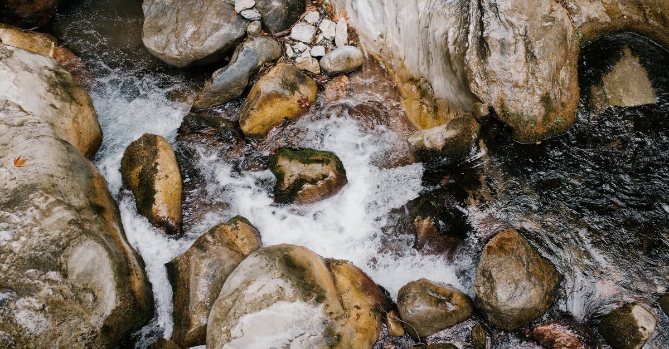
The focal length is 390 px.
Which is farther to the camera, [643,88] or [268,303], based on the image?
[643,88]

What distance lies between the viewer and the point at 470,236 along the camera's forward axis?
5102 mm

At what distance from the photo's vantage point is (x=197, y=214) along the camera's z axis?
5.65m

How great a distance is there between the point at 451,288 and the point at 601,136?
9.52ft

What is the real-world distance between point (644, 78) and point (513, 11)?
2088 millimetres

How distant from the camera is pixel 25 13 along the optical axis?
300 inches

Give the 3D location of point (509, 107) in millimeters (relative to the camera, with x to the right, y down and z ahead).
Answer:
(2374, -913, 5348)

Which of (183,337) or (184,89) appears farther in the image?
(184,89)

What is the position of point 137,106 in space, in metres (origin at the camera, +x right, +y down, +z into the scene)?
(-3.44, -1.20, 6.91)

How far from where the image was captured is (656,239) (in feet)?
15.1

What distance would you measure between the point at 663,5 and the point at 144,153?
7674 millimetres

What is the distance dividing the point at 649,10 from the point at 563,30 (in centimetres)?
141

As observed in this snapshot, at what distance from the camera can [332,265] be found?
4.71 meters

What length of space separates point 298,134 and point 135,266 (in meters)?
2.99

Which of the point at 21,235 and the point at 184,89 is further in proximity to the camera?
the point at 184,89

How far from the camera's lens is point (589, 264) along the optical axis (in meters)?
4.66

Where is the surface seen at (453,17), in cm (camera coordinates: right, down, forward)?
(168, -222, 559)

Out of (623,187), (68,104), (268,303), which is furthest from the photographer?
(68,104)

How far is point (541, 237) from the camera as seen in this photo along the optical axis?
488 centimetres

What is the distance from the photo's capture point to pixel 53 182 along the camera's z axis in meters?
4.53

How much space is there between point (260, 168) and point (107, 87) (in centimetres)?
347

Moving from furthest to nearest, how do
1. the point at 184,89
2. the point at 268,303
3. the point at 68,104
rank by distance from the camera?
the point at 184,89, the point at 68,104, the point at 268,303

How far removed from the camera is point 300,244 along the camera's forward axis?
5371mm
